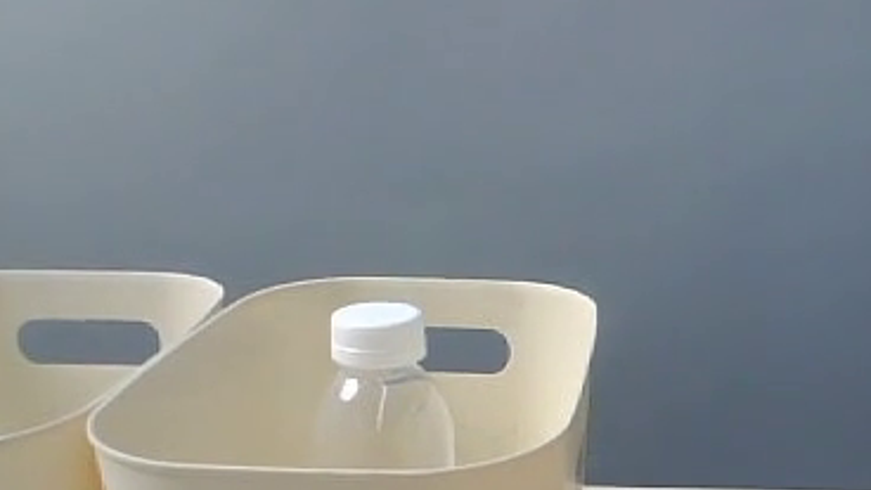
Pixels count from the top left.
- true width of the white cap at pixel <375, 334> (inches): 1.5
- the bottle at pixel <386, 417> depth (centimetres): 50.0
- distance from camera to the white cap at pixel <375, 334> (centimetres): 48.5
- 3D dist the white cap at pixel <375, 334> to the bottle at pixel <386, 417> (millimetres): 38
